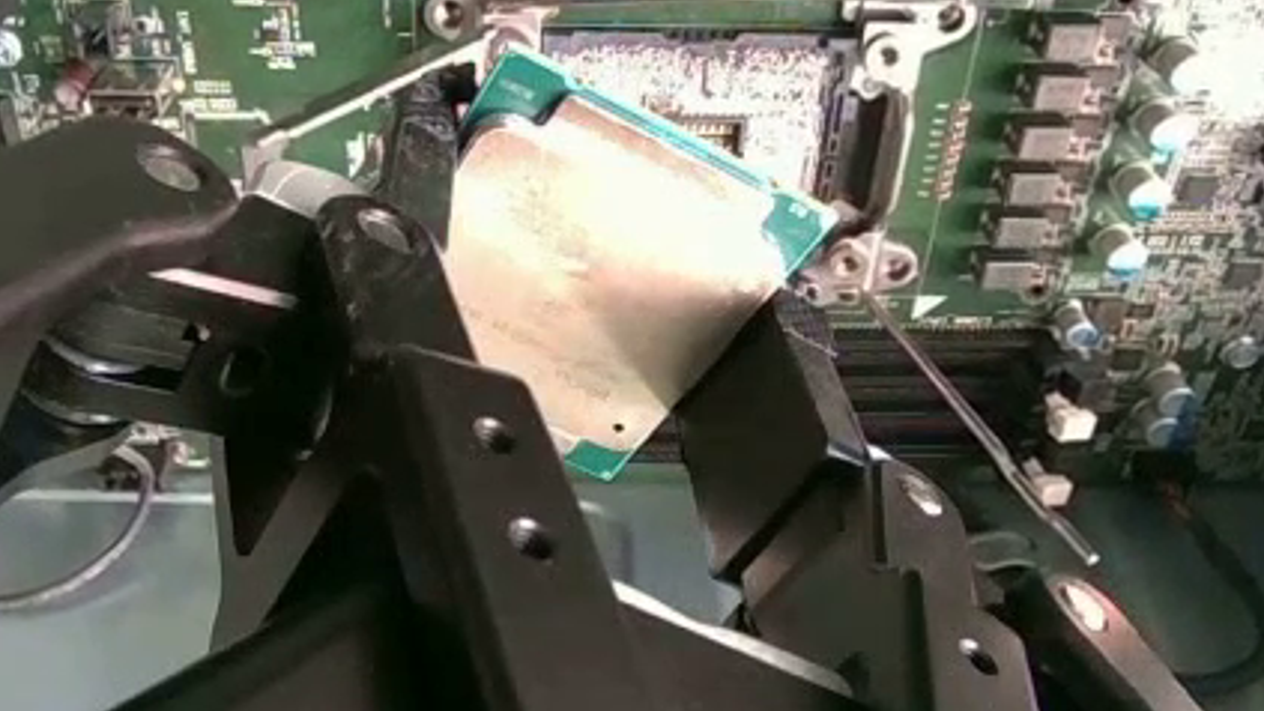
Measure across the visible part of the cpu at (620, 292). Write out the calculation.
True size ≈ 3.9 cm
Endpoints: (452, 201), (723, 348)
Size in pixels = √((723 - 452)² + (348 - 201)²) = 308 px
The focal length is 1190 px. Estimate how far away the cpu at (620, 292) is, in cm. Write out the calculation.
Distance = focal length × true size / size in pixels = 1190 × 3.9 / 308 = 15.1 cm
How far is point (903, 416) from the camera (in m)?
0.28
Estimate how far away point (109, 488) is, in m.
0.29
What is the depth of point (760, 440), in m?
0.14
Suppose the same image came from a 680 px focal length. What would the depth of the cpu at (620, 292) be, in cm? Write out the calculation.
Distance = focal length × true size / size in pixels = 680 × 3.9 / 308 = 8.6 cm
